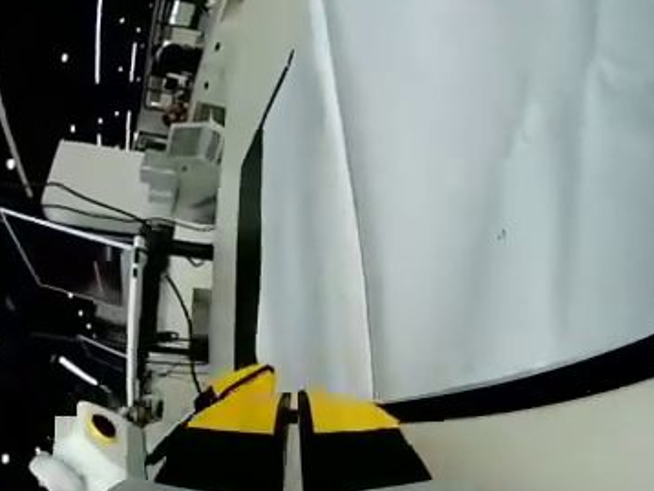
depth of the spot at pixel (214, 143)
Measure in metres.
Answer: 3.132 m
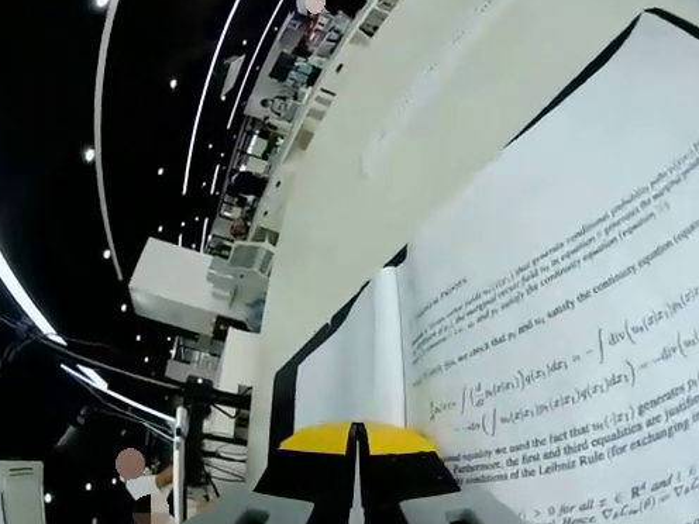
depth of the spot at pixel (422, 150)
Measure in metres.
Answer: 0.193 m
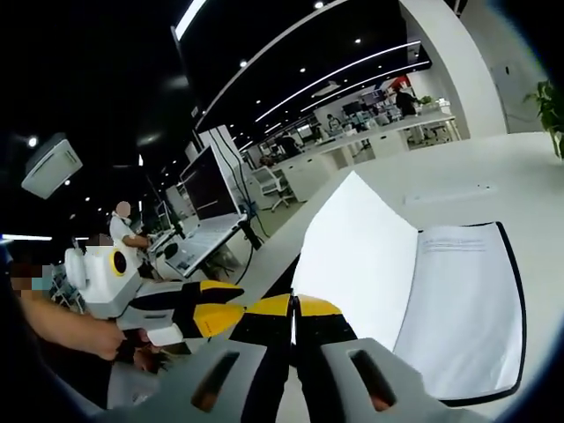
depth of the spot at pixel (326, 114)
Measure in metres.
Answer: 5.335 m
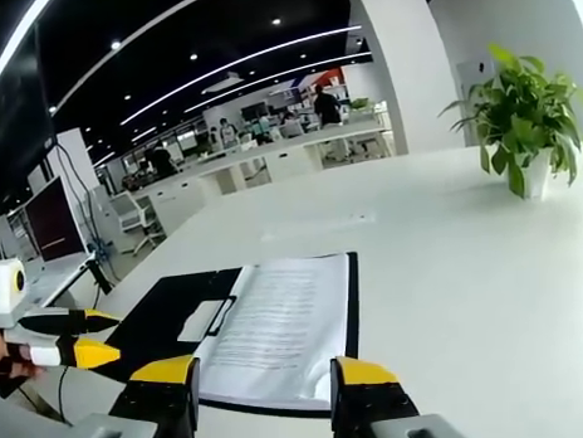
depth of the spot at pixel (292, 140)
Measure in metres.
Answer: 3.049 m
